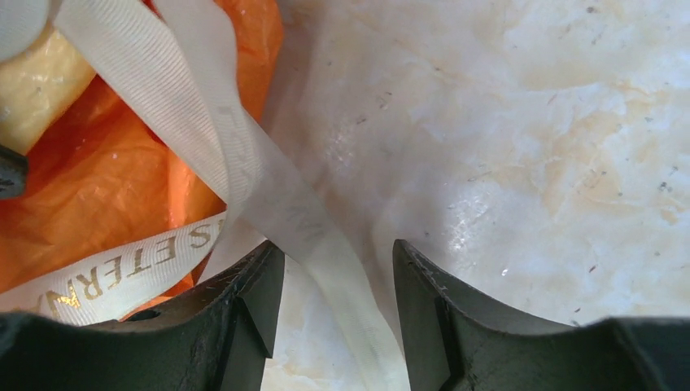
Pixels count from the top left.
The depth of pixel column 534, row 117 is 13.8cm.
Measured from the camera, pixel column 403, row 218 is 15.0cm away.
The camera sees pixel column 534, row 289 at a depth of 14.7cm.
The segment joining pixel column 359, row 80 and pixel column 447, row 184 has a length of 5.6cm.
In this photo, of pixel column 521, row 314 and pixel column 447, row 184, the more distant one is pixel column 447, row 184.
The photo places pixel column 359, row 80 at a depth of 14.5cm.
